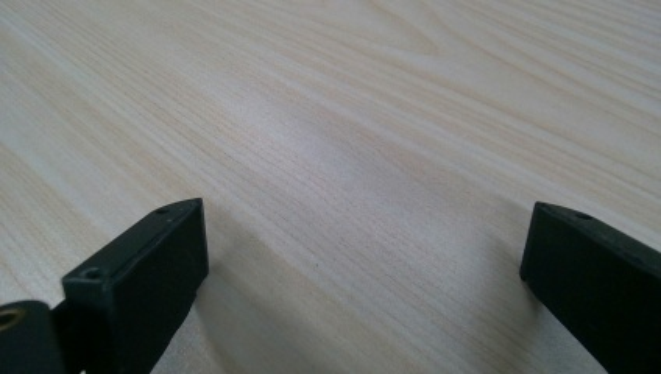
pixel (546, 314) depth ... 94 millimetres.
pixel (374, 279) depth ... 98 millimetres.
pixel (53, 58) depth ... 140 millimetres.
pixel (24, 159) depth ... 118 millimetres.
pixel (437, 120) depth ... 124 millimetres.
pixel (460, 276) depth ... 98 millimetres.
